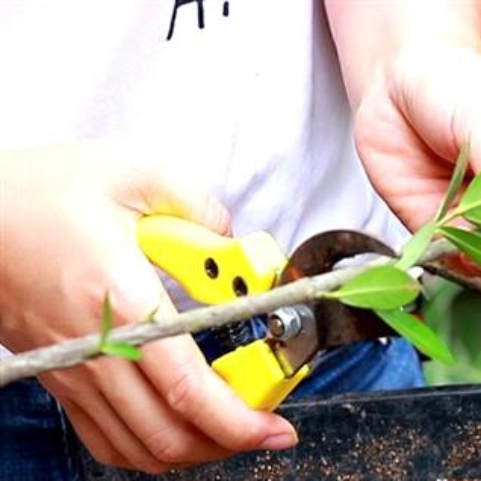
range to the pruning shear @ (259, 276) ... 113.7 cm
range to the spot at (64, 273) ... 114.0 cm
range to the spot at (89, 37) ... 137.9 cm
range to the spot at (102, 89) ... 139.2 cm
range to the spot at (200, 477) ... 134.0 cm
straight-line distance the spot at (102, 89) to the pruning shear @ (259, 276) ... 29.7 cm
